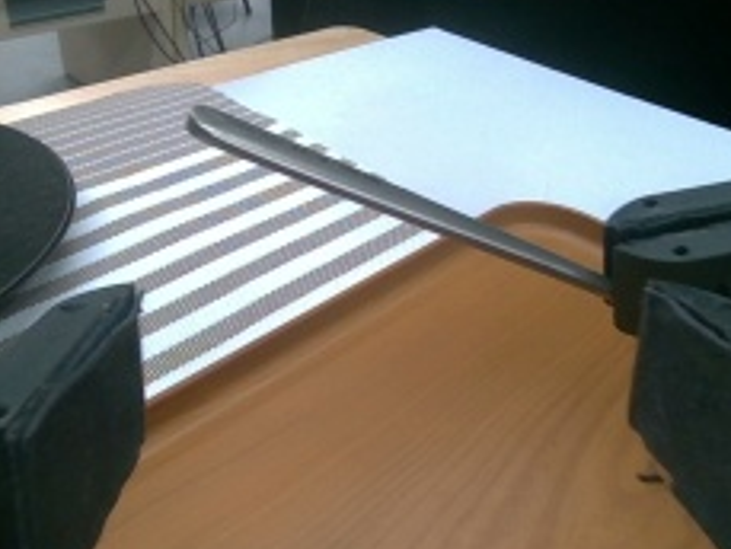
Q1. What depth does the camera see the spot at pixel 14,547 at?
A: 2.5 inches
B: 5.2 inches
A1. A

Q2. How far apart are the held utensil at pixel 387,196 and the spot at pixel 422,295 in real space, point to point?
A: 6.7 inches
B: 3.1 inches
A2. A

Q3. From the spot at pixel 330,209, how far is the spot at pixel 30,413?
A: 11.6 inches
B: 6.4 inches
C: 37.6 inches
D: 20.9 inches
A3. A

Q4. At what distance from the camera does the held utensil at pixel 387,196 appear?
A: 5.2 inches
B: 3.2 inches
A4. A

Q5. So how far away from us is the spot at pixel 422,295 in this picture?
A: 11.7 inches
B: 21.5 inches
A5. A

